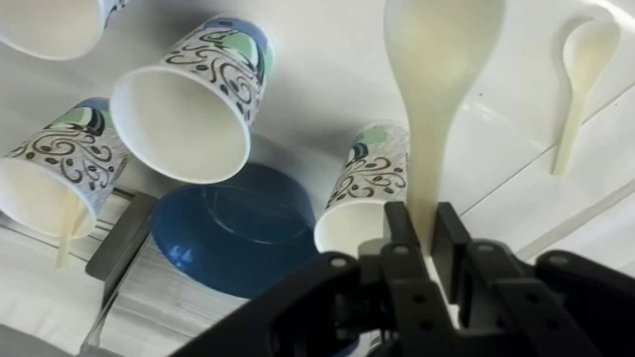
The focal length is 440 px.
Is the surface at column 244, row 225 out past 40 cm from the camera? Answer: yes
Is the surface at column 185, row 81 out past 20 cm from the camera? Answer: yes
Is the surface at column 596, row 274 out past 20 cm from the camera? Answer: no
